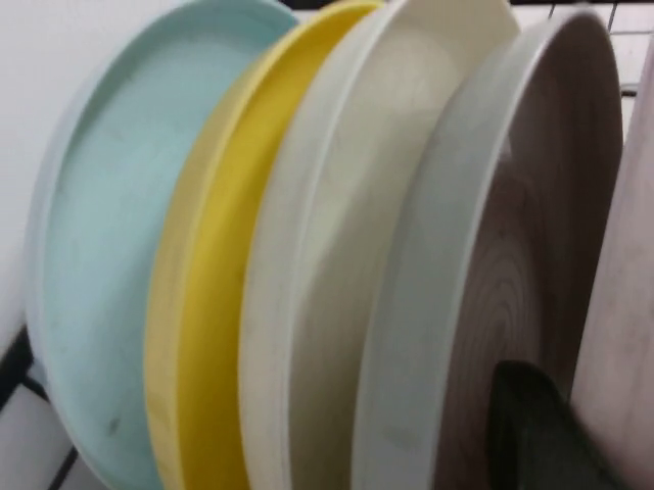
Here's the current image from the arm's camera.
camera-to-pixel 514,381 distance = 10.4 centimetres
depth at pixel 585,437 = 8.7 centimetres
distance camera to pixel 554,418 = 9.1 centimetres
pixel 505,398 ↔ pixel 554,418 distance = 1.3 centimetres
distance from camera to pixel 505,398 = 10.3 centimetres
